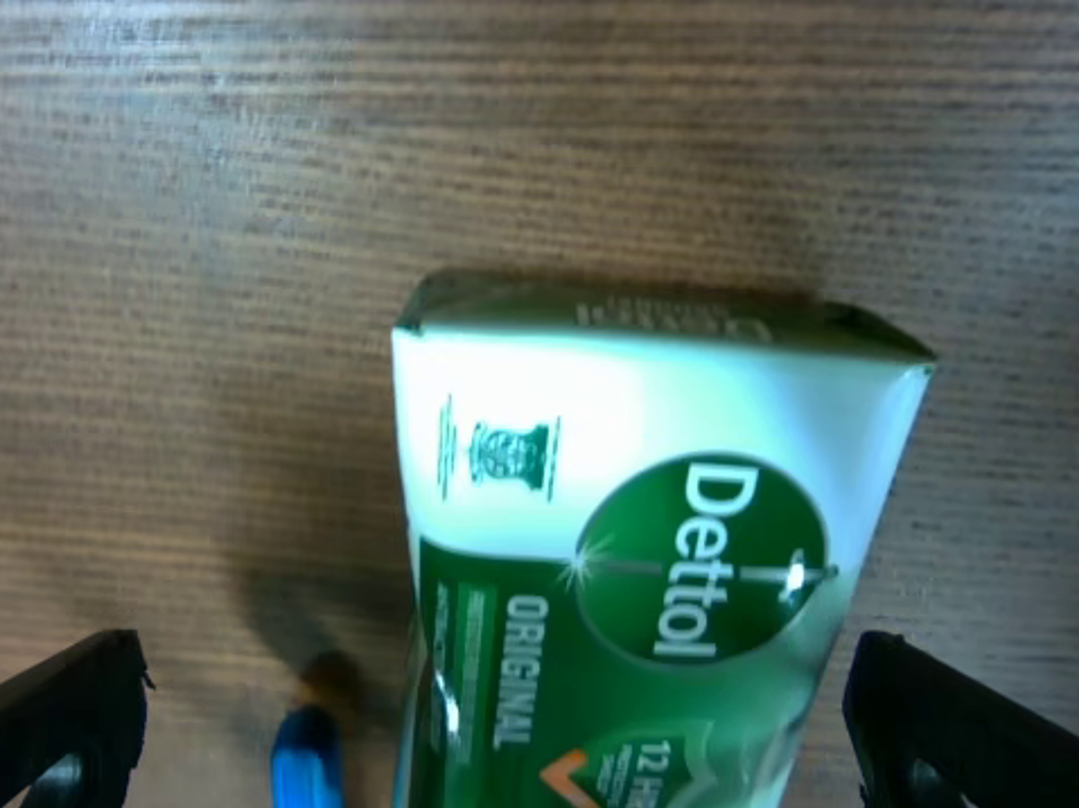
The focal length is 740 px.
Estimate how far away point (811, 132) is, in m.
0.091
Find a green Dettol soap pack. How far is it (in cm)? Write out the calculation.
Position in the image: (651, 436)
Edges: (411, 542), (867, 542)
Size in pixels = 867 - 411 = 456 px
Real size ≈ 5.1 cm
Depth = focal length · real size / size in pixels = 740 · 5.1 / 456 = 8.3 cm
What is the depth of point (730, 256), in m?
0.097
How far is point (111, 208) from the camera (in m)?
0.097
